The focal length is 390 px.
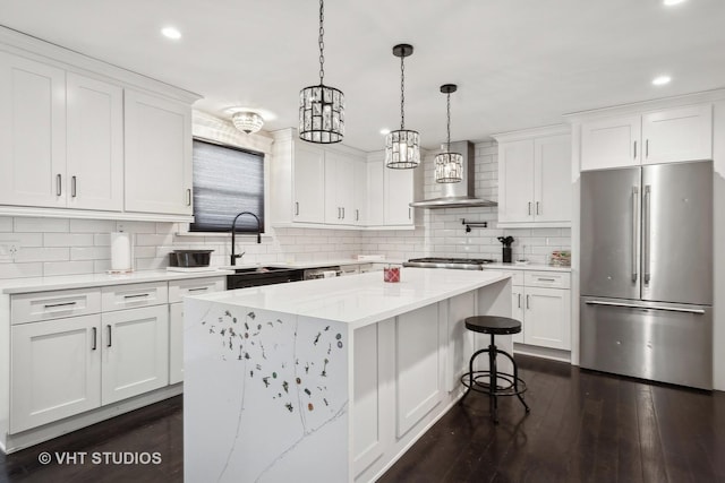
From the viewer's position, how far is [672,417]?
2.71m

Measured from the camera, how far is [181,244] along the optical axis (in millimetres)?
3707

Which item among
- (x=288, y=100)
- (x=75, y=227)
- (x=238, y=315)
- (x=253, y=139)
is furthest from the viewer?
(x=253, y=139)

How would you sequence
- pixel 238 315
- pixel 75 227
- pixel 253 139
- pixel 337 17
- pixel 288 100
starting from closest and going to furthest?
pixel 238 315 → pixel 337 17 → pixel 75 227 → pixel 288 100 → pixel 253 139

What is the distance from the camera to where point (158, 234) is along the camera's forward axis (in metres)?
3.50

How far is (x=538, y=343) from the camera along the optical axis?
13.4 feet

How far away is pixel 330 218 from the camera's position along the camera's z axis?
5078mm

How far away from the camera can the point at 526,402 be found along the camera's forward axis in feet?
9.70

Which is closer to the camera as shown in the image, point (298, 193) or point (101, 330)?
point (101, 330)

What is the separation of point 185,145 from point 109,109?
62 cm

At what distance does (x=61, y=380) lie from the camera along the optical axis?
2387 mm

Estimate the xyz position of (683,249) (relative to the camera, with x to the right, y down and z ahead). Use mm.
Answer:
(2708, 67, 3314)

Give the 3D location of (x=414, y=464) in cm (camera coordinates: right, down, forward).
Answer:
(28, 121, 212)

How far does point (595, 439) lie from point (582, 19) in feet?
8.17

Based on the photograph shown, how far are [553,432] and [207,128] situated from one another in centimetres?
387

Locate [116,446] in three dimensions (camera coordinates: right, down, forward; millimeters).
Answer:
(-1452, 1208, 2316)

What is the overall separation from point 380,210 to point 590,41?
3.44 metres

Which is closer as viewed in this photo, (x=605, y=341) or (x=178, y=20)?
(x=178, y=20)

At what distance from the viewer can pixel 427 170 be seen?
5605 millimetres

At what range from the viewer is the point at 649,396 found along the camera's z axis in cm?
310

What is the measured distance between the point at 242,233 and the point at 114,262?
1470 mm

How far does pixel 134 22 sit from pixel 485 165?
4.03m
